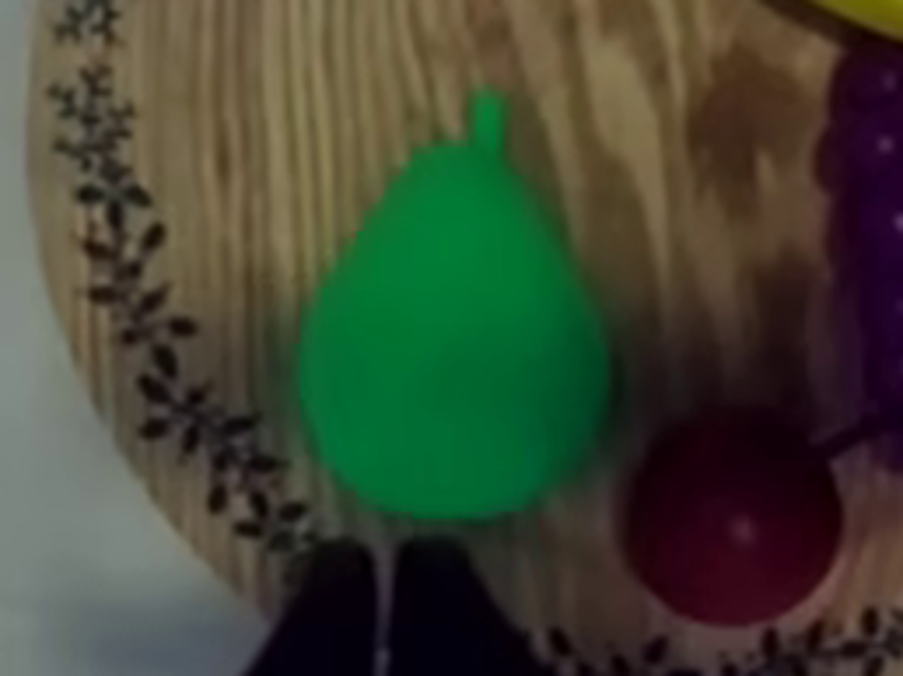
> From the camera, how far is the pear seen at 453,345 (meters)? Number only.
0.285
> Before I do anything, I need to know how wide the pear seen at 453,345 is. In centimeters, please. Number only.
6.8
